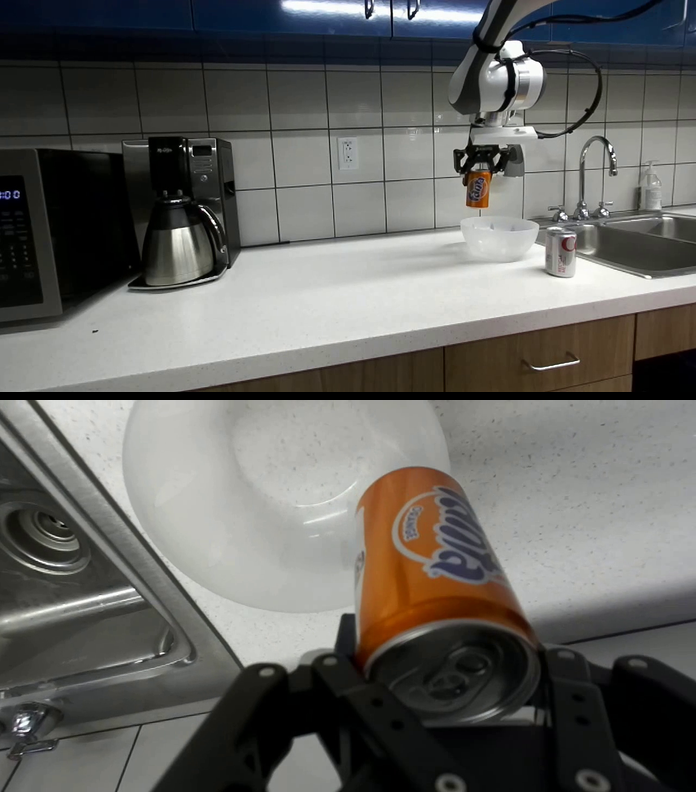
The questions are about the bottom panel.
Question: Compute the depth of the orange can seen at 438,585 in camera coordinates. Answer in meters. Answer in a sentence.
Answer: The orange can seen at 438,585 is at a depth of 0.124 m.

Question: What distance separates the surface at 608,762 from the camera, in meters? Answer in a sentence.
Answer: The surface at 608,762 appears at a camera distance of 0.074 m.

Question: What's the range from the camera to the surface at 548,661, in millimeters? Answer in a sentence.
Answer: Measured from the camera, the surface at 548,661 is 119 mm away.

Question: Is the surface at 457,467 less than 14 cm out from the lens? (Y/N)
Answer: N

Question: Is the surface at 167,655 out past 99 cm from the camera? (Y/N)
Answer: N

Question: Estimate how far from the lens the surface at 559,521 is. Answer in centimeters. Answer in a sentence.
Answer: The surface at 559,521 appears at a camera distance of 37.9 cm.

